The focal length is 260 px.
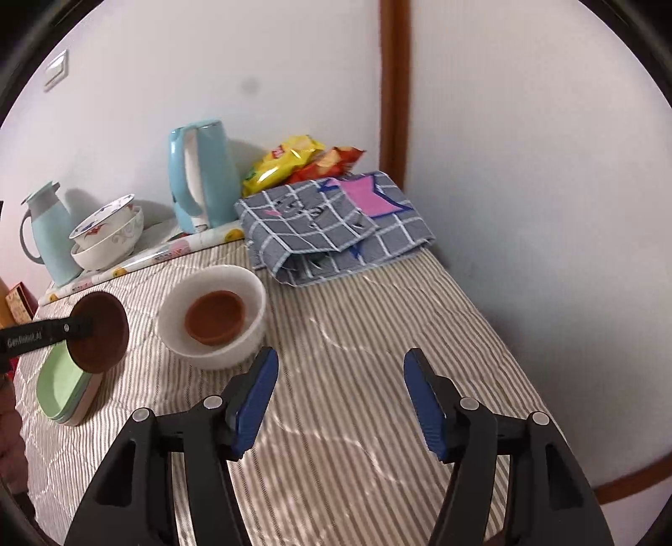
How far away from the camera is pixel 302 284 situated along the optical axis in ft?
1.098

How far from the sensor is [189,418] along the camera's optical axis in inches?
2.49

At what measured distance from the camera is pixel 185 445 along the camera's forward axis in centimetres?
5.3

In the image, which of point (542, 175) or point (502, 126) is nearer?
point (542, 175)

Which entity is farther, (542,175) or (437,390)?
(542,175)

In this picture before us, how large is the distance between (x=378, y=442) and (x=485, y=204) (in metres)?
0.398

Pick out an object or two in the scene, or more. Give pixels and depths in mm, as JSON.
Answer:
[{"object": "white bowl", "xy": [175, 327], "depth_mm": 232}]

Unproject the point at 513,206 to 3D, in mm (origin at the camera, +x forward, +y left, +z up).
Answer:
(323, -268, 124)

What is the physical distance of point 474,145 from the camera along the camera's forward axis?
356mm

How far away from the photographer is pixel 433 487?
0.531 ft

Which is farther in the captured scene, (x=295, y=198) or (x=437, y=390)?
(x=295, y=198)

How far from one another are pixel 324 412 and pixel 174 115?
606 millimetres

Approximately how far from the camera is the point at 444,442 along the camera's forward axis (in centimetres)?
6.2

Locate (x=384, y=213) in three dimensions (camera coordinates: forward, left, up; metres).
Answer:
(0.389, -0.067, 0.114)

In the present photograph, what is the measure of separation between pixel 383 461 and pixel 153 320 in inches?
13.21

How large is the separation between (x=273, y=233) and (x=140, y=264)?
281 mm

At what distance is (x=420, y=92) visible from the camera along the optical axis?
42.2cm

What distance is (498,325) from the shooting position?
0.417 meters
